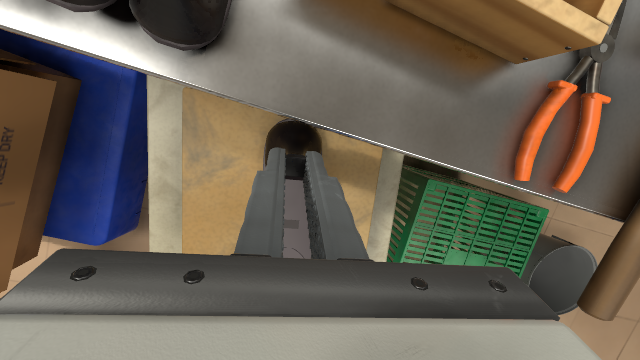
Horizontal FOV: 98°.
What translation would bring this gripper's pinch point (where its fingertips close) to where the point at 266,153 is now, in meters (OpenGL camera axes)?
(-0.029, 0.012, -0.041)

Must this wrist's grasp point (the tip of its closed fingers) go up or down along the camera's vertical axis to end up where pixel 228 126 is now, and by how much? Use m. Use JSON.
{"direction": "up", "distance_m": 0.036}

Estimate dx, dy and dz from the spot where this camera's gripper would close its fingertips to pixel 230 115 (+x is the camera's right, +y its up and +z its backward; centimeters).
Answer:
(-6.0, 4.5, -3.8)

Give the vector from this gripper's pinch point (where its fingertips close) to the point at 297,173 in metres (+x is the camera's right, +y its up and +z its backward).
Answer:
(0.003, -0.007, 0.008)

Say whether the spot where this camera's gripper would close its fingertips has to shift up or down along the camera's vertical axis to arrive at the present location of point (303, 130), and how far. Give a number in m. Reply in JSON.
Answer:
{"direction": "up", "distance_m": 0.031}

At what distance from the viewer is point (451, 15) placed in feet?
0.558

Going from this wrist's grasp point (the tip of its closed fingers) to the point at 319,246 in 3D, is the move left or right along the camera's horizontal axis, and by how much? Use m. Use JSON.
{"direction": "right", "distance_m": 0.019}

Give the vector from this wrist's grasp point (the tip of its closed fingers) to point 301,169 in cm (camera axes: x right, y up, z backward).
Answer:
(0.6, -0.4, 0.9)

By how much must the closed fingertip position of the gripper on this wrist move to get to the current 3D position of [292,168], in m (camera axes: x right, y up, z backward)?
(-0.001, -0.003, 0.010)

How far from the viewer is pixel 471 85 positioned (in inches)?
7.89

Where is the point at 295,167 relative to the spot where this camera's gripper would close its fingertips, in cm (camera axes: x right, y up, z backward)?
(0.2, -0.2, 1.0)

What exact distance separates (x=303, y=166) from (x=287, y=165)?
1.1 centimetres

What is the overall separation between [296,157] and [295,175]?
1.3 cm

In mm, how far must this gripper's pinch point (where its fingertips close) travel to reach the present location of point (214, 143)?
88

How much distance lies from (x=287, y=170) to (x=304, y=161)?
0.045 ft

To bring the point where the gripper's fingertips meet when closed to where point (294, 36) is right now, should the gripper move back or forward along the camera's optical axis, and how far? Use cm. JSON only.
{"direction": "back", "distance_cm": 2.8}

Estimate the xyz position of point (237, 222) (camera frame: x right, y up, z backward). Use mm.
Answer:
(-79, -41, -266)

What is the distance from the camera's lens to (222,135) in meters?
0.247

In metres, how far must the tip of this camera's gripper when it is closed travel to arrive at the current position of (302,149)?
0.022

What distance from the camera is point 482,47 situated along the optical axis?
0.194 meters
